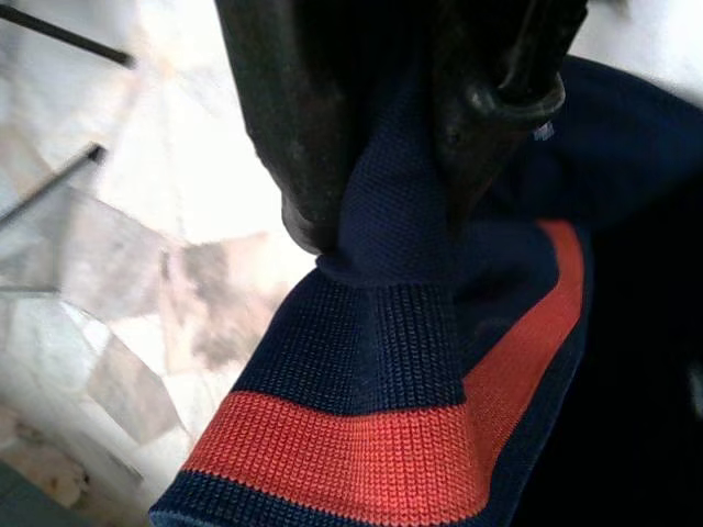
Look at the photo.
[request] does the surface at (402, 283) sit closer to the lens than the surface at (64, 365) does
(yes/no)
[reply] yes
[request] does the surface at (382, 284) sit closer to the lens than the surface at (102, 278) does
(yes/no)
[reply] yes
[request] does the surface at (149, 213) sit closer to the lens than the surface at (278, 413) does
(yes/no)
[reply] no
